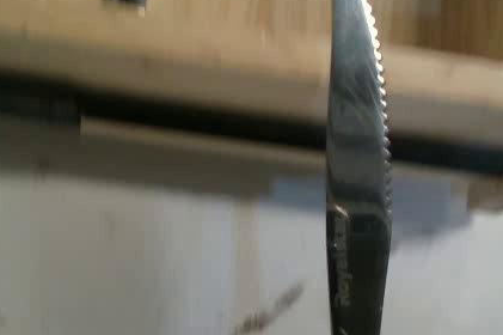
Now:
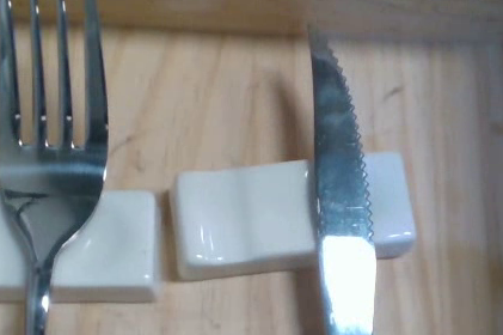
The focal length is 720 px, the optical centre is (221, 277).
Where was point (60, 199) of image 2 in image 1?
out of view
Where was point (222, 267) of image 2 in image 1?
out of view
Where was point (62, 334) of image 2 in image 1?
out of view
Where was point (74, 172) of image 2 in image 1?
out of view
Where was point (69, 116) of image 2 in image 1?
out of view
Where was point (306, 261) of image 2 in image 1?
out of view
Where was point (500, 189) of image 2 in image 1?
out of view
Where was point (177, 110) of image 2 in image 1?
out of view
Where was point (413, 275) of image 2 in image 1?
out of view
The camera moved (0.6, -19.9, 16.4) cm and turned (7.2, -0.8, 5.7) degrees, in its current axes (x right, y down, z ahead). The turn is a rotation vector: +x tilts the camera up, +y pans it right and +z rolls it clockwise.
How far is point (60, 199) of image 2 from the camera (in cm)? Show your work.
Match in image 1: out of view, so can't triangulate
Depth ≈ 21.7 cm
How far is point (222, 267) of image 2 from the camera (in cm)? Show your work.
Match in image 1: out of view, so can't triangulate
Depth ≈ 22.7 cm
